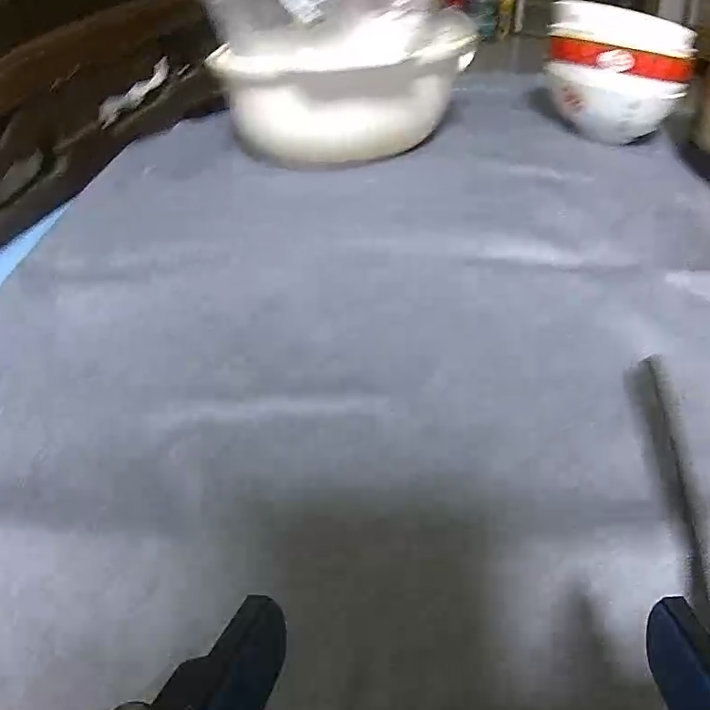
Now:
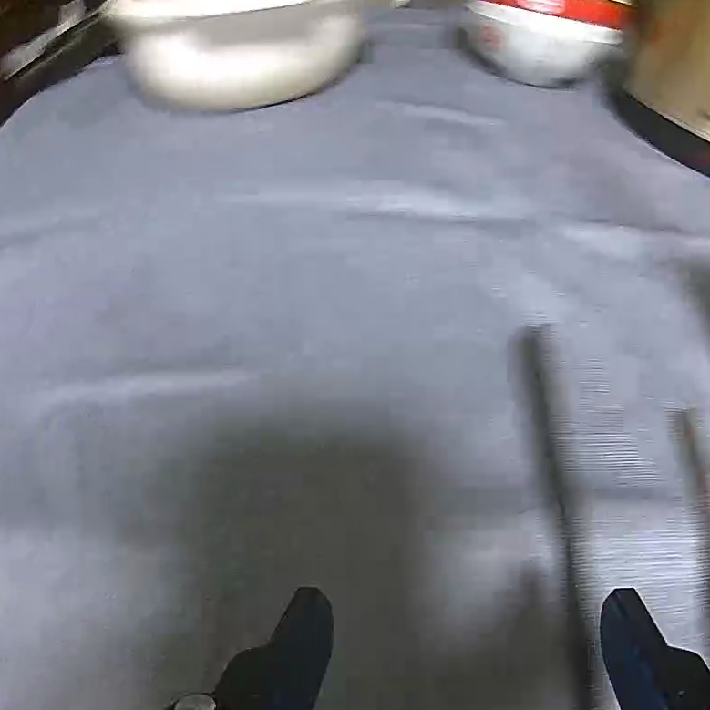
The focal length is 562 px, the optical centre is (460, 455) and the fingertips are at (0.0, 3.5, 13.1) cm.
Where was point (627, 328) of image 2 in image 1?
out of view
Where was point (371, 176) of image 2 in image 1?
[478, 227]
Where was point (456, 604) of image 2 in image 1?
[567, 614]
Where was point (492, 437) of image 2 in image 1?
[616, 461]
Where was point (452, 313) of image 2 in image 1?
[568, 350]
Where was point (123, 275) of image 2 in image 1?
[242, 310]
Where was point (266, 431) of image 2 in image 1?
[396, 452]
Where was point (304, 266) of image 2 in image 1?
[423, 307]
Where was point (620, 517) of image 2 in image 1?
out of view
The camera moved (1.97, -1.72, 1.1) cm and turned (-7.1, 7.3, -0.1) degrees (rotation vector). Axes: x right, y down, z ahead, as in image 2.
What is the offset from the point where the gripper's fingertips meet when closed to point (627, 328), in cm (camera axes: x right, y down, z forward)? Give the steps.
Match in image 1: out of view, so can't triangulate
Depth by eye ≈ 23.8 cm
Right of the camera ≈ 7.5 cm
Down from the camera ≈ -5.7 cm
From the fingertips = (right, down, depth) − fingertips = (7.5, -5.7, 23.8) − (0.0, 3.5, 13.1) = (7.5, -9.2, 10.7) cm
Would the fingertips close on that exact spot? no
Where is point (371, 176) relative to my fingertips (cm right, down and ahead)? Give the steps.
Match in image 1: (478, 227)
Lens distortion: too large to triangulate
Depth by eye ≈ 26.4 cm
Right of the camera ≈ -4.6 cm
Down from the camera ≈ -14.6 cm
From the fingertips = (right, down, depth) − fingertips = (-4.6, -14.6, 26.4) − (0.0, 3.5, 13.1) = (-4.6, -18.1, 13.3) cm
Would the fingertips close on that exact spot? no
